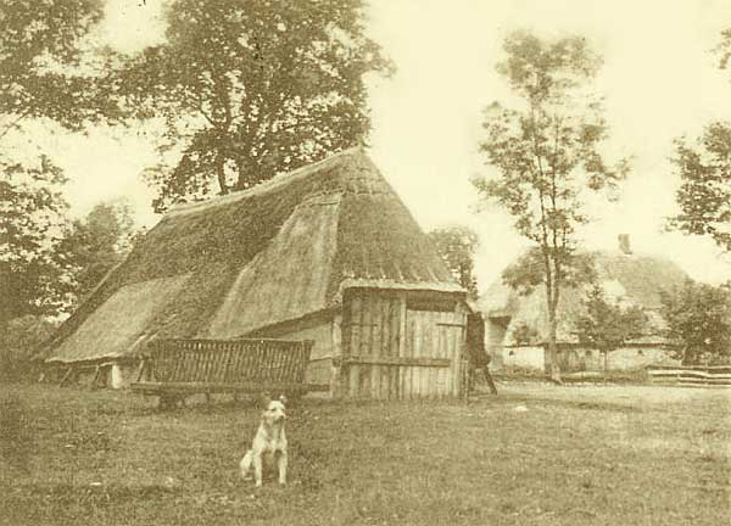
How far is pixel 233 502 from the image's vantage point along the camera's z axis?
7.26 metres

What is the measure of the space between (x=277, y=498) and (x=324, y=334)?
8.02 m

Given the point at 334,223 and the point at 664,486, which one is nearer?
the point at 664,486

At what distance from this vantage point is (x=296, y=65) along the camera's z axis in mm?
20484

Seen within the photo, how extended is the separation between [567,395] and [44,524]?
47.6 ft

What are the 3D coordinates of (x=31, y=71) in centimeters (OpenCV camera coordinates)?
(-660, -379, 1669)

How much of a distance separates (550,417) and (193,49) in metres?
11.8

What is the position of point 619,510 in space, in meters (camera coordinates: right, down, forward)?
(2.20, 2.15, 7.33)

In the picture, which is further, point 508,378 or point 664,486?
point 508,378

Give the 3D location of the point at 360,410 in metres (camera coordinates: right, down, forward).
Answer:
(-0.08, 2.25, 12.86)

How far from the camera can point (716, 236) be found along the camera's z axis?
22891 millimetres

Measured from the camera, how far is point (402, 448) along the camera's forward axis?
9.56 m

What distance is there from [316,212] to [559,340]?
26729 mm

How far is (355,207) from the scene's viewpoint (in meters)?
17.0

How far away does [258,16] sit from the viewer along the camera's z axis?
647 inches

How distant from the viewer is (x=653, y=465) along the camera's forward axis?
920 cm

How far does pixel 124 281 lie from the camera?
23.6 m

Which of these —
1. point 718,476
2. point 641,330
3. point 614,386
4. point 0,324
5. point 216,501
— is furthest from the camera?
point 641,330

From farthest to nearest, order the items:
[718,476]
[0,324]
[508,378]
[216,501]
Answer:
[508,378] → [0,324] → [718,476] → [216,501]

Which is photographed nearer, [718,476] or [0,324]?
[718,476]

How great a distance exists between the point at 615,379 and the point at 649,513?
25555mm

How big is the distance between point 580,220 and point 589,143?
111 inches

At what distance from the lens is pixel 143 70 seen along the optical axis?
62.3ft
